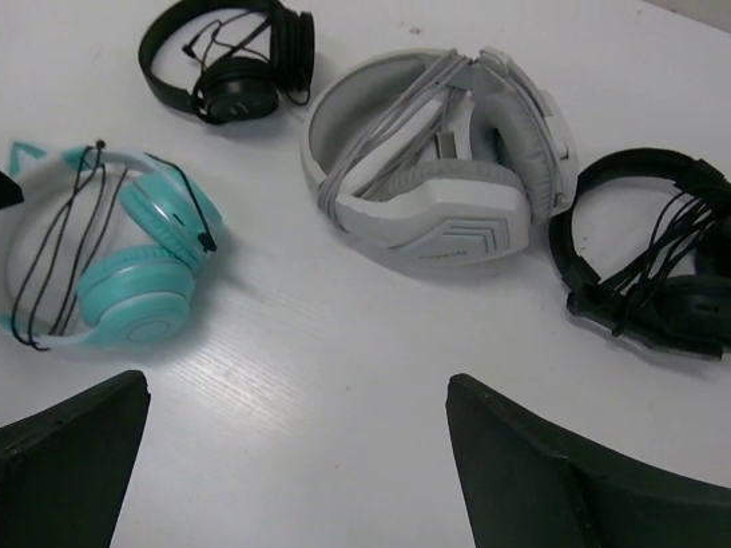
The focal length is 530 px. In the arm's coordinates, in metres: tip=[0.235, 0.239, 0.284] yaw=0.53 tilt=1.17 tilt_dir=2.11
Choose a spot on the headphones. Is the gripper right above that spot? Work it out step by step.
Headphones: at (444, 213)
Where the gripper would land: (317, 446)
Error right in the picture ~ 0.091 m
Error up in the picture ~ 0.155 m
Picture right, in the arm's axes = (cos(yaw), sin(yaw)) = (cos(0.53), sin(0.53)) = (0.863, 0.506)
Picture up, in the arm's axes = (-sin(yaw), cos(yaw)) = (-0.506, 0.863)
Move = error right * picture right + error up * picture up = 0.091 * (0.863, 0.506) + 0.155 * (-0.506, 0.863) = (0.000, 0.180) m
Target = tip + move = (0.235, 0.239) + (0.000, 0.180) = (0.235, 0.419) m
Distance to move = sqrt(0.000**2 + 0.180**2) = 0.180 m
Lined up (within 0.02 m)? 0.180 >= 0.02, so no
